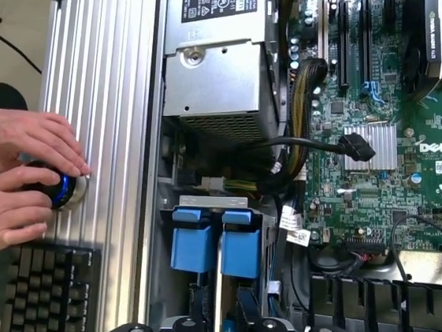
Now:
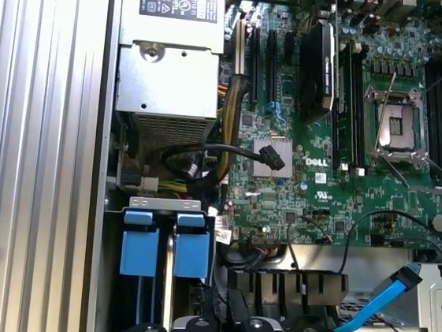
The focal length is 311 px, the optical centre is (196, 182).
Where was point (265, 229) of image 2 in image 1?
[363, 231]
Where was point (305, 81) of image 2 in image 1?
[408, 49]
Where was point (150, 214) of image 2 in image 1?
[198, 212]
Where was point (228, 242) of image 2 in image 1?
[306, 244]
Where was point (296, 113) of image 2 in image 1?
[402, 90]
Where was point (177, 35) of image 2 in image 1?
[216, 34]
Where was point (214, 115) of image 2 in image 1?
[256, 107]
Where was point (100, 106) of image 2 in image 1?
[148, 114]
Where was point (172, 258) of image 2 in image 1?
[221, 256]
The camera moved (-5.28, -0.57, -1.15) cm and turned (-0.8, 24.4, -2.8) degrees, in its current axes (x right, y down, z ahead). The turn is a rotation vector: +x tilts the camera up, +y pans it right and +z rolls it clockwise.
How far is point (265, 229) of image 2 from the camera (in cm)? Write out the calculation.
In image 1: (363, 231)
Lens distortion: small
Without the rotation = (363, 231) rotated by (0.8, -24.4, 2.8) degrees = (215, 225)
Disparity in x = 215 - 265 = -50 px
Pixels from centre = 215 - 196 = 19 px
Depth = (focal length * move right - pixels from centre * move ahead) / disparity = (311 * (-5.28) - 19 * (-1.15)) / (-50) = (-1642.08 - (-21.85)) / (-50) = -1620.23 / (-50) = 32.4 cm
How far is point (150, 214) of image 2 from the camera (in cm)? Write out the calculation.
In image 1: (198, 212)
Lens distortion: small
Without the rotation = (198, 212) rotated by (0.8, -24.4, 2.8) degrees = (56, 207)
Disparity in x = 56 - 150 = -94 px
Pixels from centre = 56 - 196 = -140 px
Depth = (focal length * move right - pixels from centre * move ahead) / disparity = (311 * (-5.28) - (-140) * (-1.15)) / (-94) = (-1642.08 - 161) / (-94) = -1803.08 / (-94) = 19.2 cm
